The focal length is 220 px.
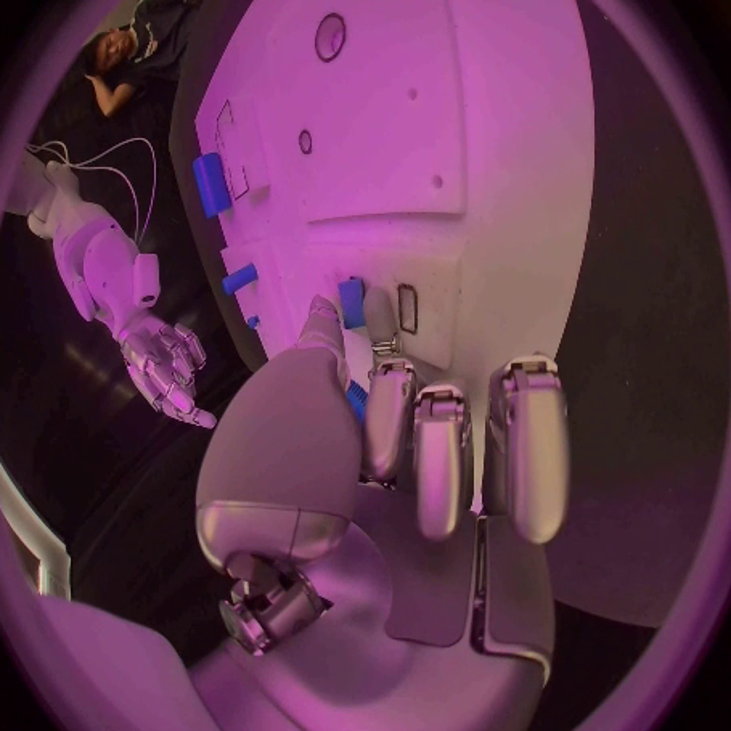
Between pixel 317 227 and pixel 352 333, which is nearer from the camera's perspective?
pixel 317 227

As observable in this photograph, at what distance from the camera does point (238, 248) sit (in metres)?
0.216

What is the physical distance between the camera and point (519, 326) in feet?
0.279

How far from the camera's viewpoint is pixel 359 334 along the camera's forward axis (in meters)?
0.165

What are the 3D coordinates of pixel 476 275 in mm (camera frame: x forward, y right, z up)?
(88, 51, 33)

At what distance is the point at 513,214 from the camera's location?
6.5cm

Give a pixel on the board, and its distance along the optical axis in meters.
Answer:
[473, 153], 0.063 meters

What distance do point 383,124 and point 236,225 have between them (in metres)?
0.221

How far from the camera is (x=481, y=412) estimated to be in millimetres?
123

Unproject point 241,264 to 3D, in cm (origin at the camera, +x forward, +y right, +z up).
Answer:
(22.4, -14.9, 9.7)

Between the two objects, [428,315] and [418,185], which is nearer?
[418,185]

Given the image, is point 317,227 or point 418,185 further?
point 317,227

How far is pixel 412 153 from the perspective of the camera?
72 mm

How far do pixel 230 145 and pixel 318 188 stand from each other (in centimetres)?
11.2

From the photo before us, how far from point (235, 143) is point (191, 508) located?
2.970ft

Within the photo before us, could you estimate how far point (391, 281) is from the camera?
0.370 feet

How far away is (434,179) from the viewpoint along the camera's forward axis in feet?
0.241
